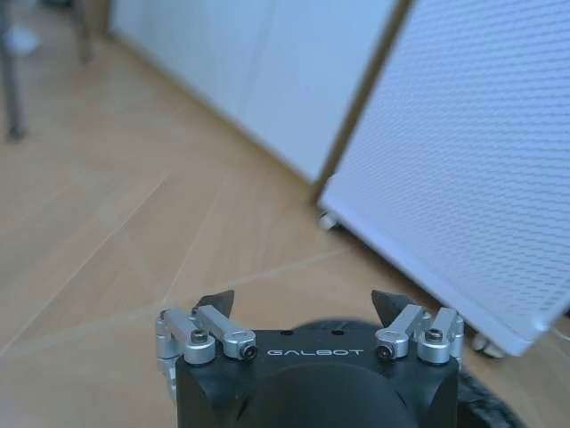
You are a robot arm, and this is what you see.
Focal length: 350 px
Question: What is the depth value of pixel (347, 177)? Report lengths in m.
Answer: Around 0.89 meters.

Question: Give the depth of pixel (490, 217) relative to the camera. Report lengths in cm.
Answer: Approximately 67 centimeters.

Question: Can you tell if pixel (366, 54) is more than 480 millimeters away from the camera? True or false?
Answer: true

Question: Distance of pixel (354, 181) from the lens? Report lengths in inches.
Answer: About 35 inches.

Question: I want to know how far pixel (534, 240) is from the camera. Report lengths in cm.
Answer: It's roughly 62 centimeters from the lens.

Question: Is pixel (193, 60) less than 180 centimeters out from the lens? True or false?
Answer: true

